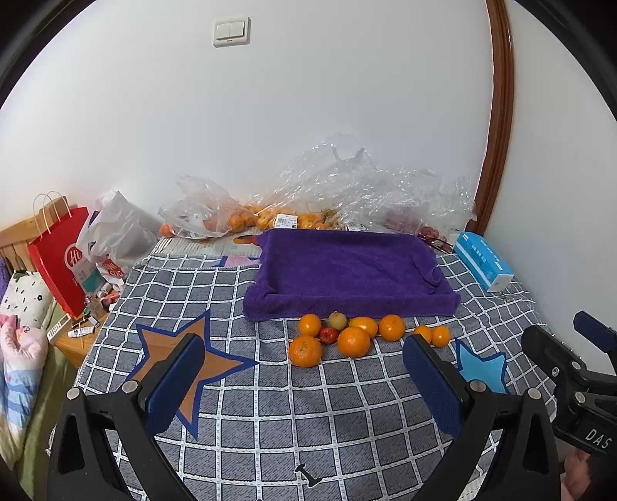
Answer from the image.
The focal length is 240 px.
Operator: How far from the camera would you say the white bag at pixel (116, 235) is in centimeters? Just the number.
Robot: 45.7
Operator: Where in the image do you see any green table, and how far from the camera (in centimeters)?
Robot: Not in this picture
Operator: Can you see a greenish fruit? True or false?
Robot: True
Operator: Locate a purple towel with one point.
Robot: (346, 270)
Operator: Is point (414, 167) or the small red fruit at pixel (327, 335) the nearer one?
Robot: small red fruit at pixel (327, 335)
